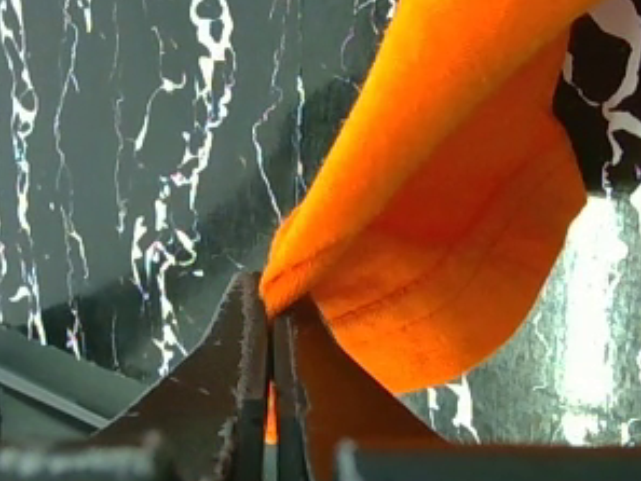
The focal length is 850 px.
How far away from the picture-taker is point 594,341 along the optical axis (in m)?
0.267

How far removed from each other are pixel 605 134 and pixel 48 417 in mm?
361

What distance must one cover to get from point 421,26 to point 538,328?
17.3 centimetres

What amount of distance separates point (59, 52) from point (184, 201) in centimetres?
12.0

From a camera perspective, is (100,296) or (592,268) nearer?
(592,268)

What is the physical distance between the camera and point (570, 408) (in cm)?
27.5

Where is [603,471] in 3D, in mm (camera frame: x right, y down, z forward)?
(11, 9, 35)

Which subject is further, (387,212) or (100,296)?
(100,296)

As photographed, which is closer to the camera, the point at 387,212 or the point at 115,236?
the point at 387,212

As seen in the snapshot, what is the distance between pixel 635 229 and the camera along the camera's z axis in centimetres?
25.3

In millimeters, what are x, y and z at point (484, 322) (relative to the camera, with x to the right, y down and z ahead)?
(34, 17, 179)

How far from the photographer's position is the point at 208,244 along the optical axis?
0.376m

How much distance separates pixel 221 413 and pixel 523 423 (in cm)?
21.8

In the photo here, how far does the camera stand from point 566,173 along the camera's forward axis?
0.796 ft

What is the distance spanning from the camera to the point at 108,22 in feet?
1.315

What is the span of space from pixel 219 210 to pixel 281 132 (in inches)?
2.04

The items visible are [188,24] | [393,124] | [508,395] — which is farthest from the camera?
[188,24]

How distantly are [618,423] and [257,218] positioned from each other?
6.31 inches

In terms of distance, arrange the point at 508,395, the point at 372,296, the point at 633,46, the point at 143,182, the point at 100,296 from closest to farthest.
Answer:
the point at 372,296 → the point at 633,46 → the point at 508,395 → the point at 143,182 → the point at 100,296

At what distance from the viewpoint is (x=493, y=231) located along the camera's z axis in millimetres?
198

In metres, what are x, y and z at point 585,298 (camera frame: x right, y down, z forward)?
(0.082, 0.018, 0.266)

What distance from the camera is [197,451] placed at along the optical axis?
7.6 cm

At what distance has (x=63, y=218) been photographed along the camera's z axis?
448mm
